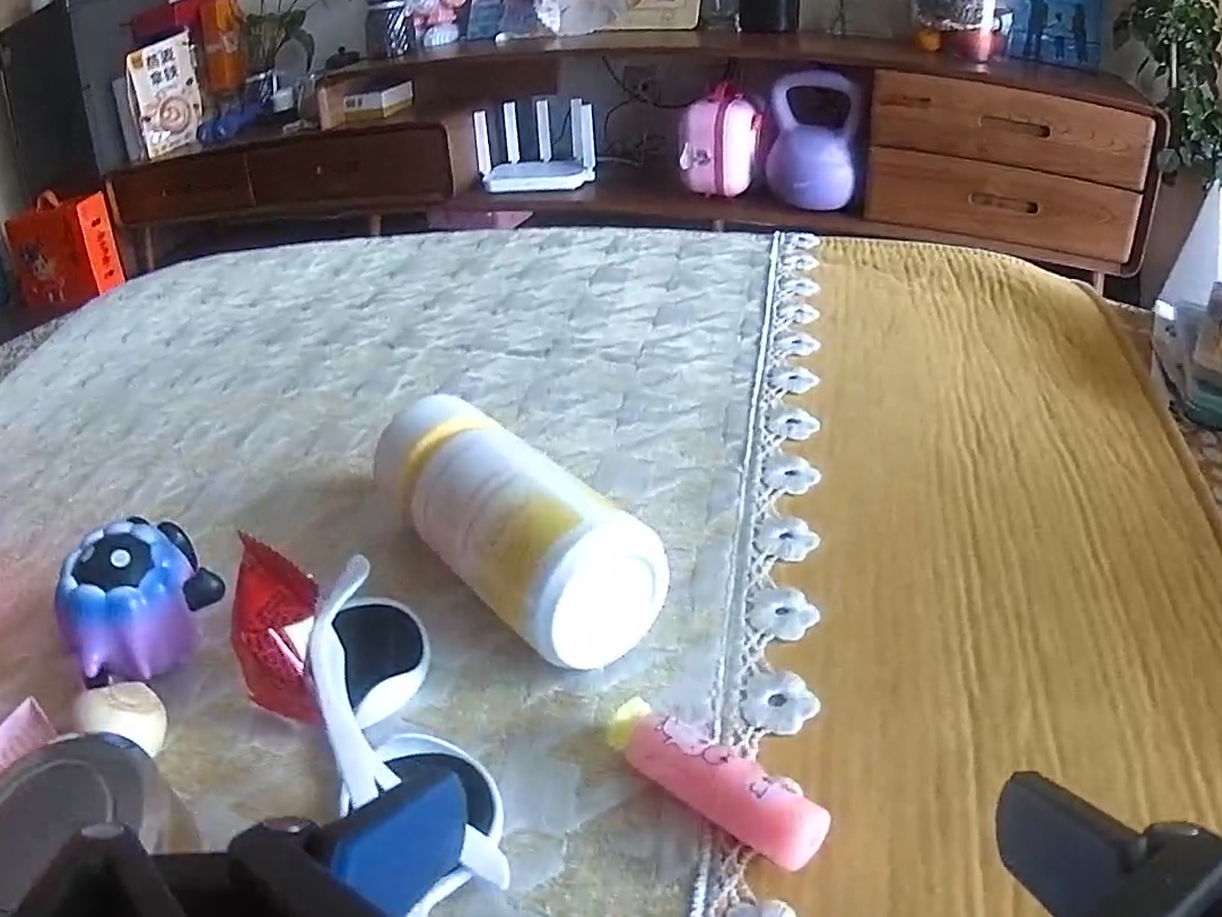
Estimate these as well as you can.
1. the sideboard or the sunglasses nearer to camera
The sunglasses
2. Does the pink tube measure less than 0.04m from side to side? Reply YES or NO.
YES
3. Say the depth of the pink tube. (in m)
0.190m
